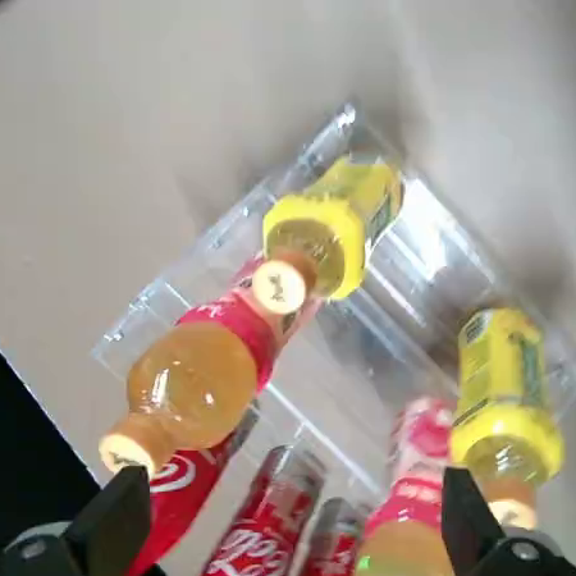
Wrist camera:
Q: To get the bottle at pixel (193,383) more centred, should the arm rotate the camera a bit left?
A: yes
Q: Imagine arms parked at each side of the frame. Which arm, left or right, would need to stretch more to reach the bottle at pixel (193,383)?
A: right
